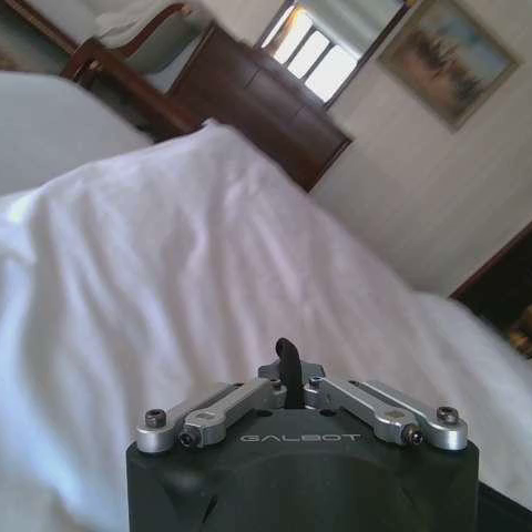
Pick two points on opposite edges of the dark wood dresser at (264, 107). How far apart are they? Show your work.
True size ≈ 113.4 cm
Opposite edges: (192, 57), (336, 157)
Apparent size = √((336 − 192)² + (157 − 57)²) = 175 px
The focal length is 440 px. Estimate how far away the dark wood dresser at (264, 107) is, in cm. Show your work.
Distance = focal length × true size / apparent size = 440 × 113.4 / 175 = 285.1 cm
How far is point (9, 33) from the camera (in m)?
2.678
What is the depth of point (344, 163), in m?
3.393
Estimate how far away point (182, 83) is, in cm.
285.2
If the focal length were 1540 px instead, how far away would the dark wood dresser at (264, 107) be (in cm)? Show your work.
Distance = focal length × true size / apparent size = 1540 × 113.4 / 175 = 997.9 cm
